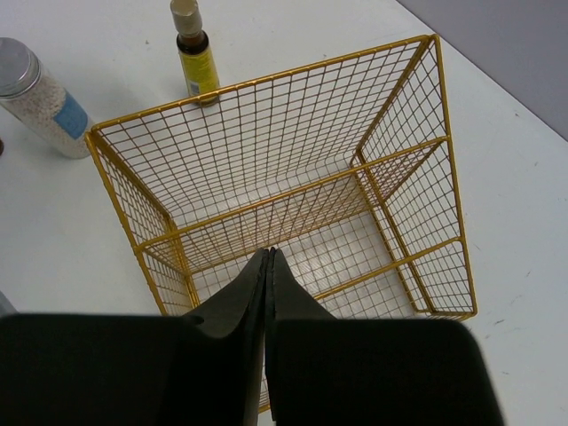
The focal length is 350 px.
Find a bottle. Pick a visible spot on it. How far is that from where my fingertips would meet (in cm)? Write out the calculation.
Where the fingertips would meet: pixel (269, 257), depth ≈ 14.9 cm
Bottle: pixel (32, 95), depth ≈ 33.7 cm
Ahead = object depth - fingertip depth = 33.7 - 14.9 = 18.8 cm
Right of the fingertips ≈ -24.1 cm
Down from the fingertips ≈ -13.7 cm
Distance = √(ahead² + right² + down²) = √(18.8² + (-24.1)² + (-13.7)²) = 33.5 cm
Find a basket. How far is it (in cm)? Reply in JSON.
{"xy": [322, 160], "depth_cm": 47.9}
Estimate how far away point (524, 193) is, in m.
0.489
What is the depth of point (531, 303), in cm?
44.9
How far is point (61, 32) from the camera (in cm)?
50.2
